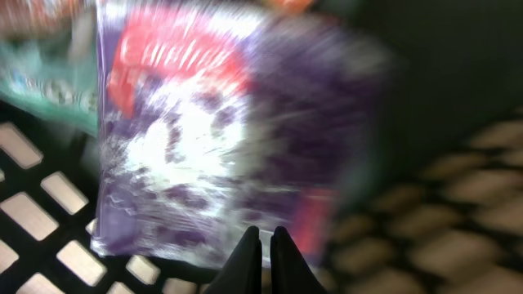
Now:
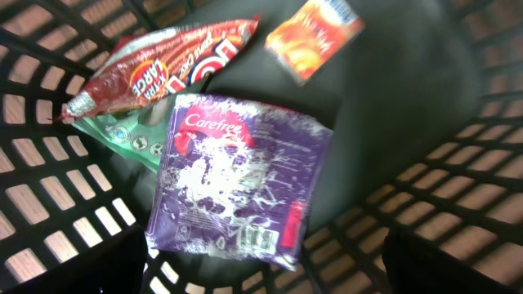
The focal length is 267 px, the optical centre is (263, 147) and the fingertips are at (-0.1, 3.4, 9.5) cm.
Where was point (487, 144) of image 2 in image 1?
out of view
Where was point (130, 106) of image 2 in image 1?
[23, 28]
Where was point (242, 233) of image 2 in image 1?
[229, 237]
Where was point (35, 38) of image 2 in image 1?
out of view
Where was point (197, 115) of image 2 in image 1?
[141, 41]
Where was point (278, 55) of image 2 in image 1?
out of view
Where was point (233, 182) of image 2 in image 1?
[216, 158]
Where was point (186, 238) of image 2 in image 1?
[154, 242]
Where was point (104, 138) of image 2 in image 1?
out of view
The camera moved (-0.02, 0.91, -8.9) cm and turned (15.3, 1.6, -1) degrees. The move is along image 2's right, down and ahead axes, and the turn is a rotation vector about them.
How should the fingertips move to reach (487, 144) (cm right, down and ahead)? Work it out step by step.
In image 1: out of view, so can't triangulate
Depth ≈ 21.8 cm
Right of the camera ≈ 18.6 cm
Down from the camera ≈ -0.2 cm
Offset = (right, down, depth) − fingertips = (18.6, -0.2, 21.8) − (-0.1, 3.4, 9.5) = (18.7, -3.6, 12.3) cm
If I closed now, would that point be between the fingertips? no
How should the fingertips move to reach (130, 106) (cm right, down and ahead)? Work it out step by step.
In image 1: (23, 28)
Lens distortion: small
With the camera's turn undone = (23, 28) rotated by (-15.3, -1.6, 1) degrees = (31, 100)
Disparity in x = 31 − 130 = -99 px
Pixels from centre = 31 − 263 = -232 px
Depth = (focal length × move right − pixels from centre × move ahead) / disparity = (267 × (-0.02) − (-232) × (-8.9)) / (-99) = (-5.34 − 2064.8) / (-99) = -2070.14 / (-99) = 20.9 cm
Right of the camera = (x − centre x) × depth / focal length = (130 − 263) × 20.9 / 267 = -10.4 cm
Down from the camera = (y − centre y) × depth / focal length = (106 − 147) × 20.9 / 267 = -3.2 cm
Offset = (right, down, depth) − fingertips = (-10.4, -3.2, 20.9) − (-0.1, 3.4, 9.5) = (-10.3, -6.6, 11.4) cm
If I closed now, would that point be between the fingertips? no
